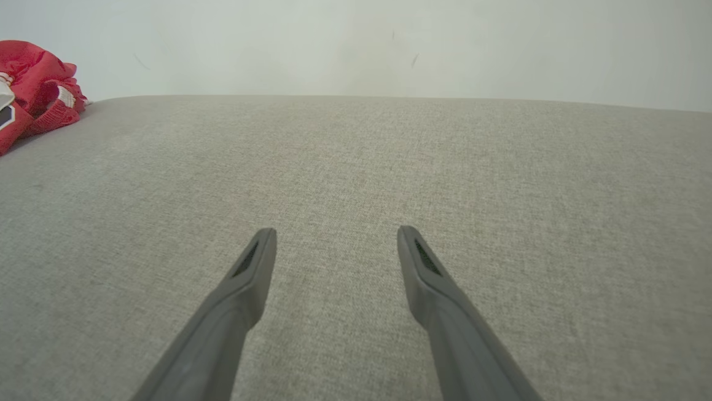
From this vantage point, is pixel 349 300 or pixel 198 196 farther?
pixel 198 196

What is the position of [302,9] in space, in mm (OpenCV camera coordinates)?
(-84, -297, 489)

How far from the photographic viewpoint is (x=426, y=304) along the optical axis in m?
0.081

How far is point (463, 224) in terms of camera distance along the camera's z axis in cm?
14.4

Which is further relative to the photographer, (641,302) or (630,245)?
(630,245)

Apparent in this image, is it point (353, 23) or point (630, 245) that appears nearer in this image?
point (630, 245)

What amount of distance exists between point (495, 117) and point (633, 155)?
0.306ft

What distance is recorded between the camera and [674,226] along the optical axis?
13.3 centimetres

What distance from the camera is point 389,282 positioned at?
12.2 centimetres

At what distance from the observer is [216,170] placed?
0.674ft

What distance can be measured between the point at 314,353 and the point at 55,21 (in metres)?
0.958

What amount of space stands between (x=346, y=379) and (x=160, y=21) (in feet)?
2.364

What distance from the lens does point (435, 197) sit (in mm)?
161

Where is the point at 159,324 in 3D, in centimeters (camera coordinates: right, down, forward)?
(-8.2, 5.1, 11.8)

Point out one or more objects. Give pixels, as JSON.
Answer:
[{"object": "garment", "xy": [9, 88]}]

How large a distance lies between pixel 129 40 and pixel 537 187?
790 millimetres

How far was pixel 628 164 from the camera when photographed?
0.574ft

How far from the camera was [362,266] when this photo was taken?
5.12 inches
